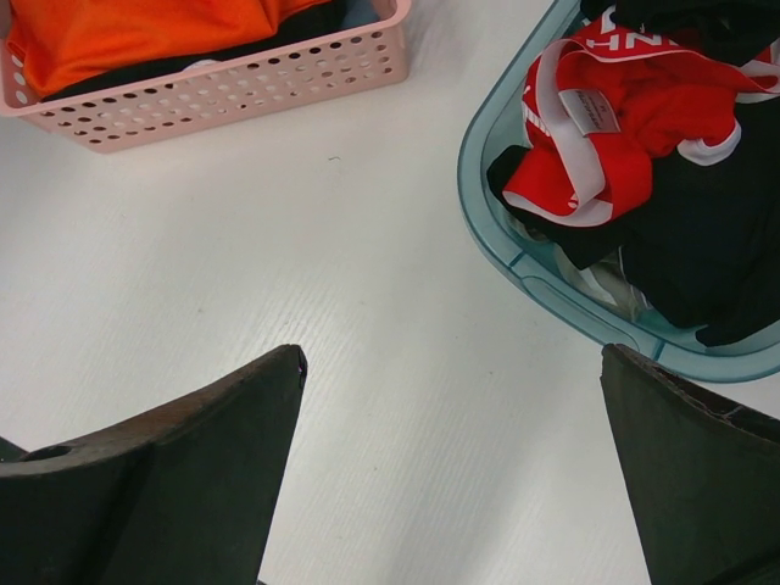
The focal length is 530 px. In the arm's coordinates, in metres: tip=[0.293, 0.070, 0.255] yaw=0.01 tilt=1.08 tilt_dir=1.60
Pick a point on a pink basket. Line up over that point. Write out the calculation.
Pink basket: pixel (341, 63)
Going straight down, the gripper lands at: (464, 381)
Offset right in the picture: about -0.089 m
Offset up in the picture: about 0.227 m
Picture right, in the arm's axes = (cos(yaw), sin(yaw)) = (cos(0.01), sin(0.01)) = (1.000, 0.010)
Picture up, in the arm's axes = (-sin(yaw), cos(yaw)) = (-0.010, 1.000)
Move = offset right * picture right + offset up * picture up = -0.089 * (1.000, 0.010) + 0.227 * (-0.010, 1.000) = (-0.091, 0.226) m
Goal = tip + move = (0.293, 0.070) + (-0.091, 0.226) = (0.202, 0.296) m
Length of the move = sqrt((-0.091)^2 + 0.226^2) = 0.244 m
Already lined up (within 0.02 m)? 0.244 >= 0.02, so no
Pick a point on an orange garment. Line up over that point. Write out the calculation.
Orange garment: pixel (76, 39)
Going straight down, the gripper lands at: (464, 381)
Offset right in the picture: about -0.272 m
Offset up in the picture: about 0.235 m
Picture right, in the arm's axes = (cos(yaw), sin(yaw)) = (cos(0.01), sin(0.01)) = (1.000, 0.010)
Picture up, in the arm's axes = (-sin(yaw), cos(yaw)) = (-0.010, 1.000)
Move = offset right * picture right + offset up * picture up = -0.272 * (1.000, 0.010) + 0.235 * (-0.010, 1.000) = (-0.274, 0.232) m
Goal = tip + move = (0.293, 0.070) + (-0.274, 0.232) = (0.019, 0.302) m
Length of the move = sqrt((-0.274)^2 + 0.232^2) = 0.359 m
Already lined up (within 0.02 m)? 0.359 >= 0.02, so no
